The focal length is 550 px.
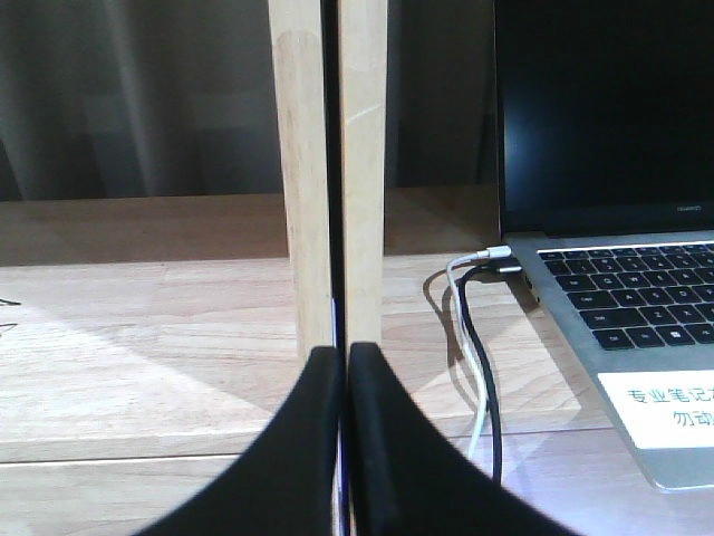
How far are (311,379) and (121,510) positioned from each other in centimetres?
29.2

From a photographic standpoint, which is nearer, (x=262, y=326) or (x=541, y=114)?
(x=262, y=326)

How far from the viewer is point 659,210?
0.45 metres

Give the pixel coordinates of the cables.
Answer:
(474, 336)

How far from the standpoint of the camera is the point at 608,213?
0.45 metres

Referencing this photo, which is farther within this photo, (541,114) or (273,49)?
(541,114)

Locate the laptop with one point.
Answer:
(625, 280)

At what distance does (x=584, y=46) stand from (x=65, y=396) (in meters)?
0.44

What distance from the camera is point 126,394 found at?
0.32 metres

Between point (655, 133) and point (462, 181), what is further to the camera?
point (462, 181)

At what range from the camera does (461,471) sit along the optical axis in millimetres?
73

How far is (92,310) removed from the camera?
0.39 m

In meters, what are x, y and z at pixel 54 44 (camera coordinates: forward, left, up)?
(0.583, 0.305, 0.212)

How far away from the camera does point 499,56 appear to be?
432 mm

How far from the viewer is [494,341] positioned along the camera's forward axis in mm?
357

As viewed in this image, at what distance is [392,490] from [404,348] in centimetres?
29.0

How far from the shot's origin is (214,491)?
6.7cm

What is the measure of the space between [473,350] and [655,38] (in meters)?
0.29

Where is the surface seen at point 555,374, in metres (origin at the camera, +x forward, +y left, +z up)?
(0.329, -0.125, -0.076)
